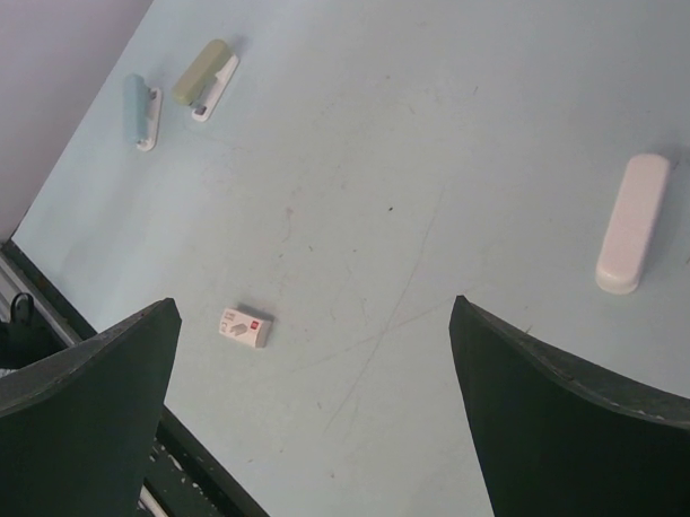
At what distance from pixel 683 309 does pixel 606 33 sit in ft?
0.853

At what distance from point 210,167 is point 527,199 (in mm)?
396

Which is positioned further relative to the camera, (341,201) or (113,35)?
(113,35)

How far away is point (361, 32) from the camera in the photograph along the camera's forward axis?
0.586 m

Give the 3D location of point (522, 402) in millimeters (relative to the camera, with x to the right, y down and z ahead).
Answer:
(35, 29, 99)

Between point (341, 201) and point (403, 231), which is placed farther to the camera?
point (341, 201)

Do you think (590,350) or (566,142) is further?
(566,142)

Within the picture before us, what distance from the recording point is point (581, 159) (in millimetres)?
435

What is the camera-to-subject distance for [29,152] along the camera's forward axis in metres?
0.839

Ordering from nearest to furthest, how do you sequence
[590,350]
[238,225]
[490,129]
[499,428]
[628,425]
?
1. [628,425]
2. [499,428]
3. [590,350]
4. [490,129]
5. [238,225]

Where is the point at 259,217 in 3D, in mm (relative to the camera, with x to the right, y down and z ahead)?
(-102, -49, 573)

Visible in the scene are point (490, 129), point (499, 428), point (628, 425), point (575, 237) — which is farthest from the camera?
point (490, 129)

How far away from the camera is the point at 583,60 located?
460 millimetres

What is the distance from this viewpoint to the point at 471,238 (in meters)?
0.456

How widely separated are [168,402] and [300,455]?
18.6 cm

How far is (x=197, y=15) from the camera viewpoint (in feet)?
2.448

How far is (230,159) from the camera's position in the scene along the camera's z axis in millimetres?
622

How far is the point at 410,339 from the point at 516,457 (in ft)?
1.160

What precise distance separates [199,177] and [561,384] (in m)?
0.613

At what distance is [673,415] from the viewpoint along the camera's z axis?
6.8 centimetres

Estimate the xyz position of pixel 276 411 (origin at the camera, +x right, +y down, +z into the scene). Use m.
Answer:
(-0.071, 0.155, 0.493)

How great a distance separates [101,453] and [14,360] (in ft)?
2.167

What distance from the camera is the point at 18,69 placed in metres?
0.772
